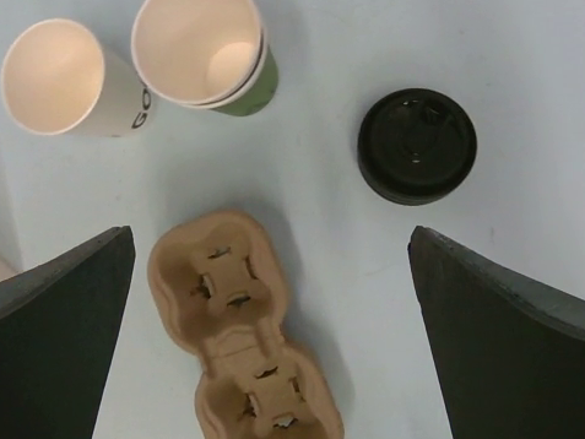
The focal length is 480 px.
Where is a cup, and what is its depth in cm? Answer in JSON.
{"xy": [65, 83], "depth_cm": 41.7}
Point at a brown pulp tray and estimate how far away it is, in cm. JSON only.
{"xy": [266, 413], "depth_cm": 39.8}
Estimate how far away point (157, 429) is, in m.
0.437
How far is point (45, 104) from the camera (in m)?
0.396
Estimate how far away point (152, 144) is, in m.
0.449
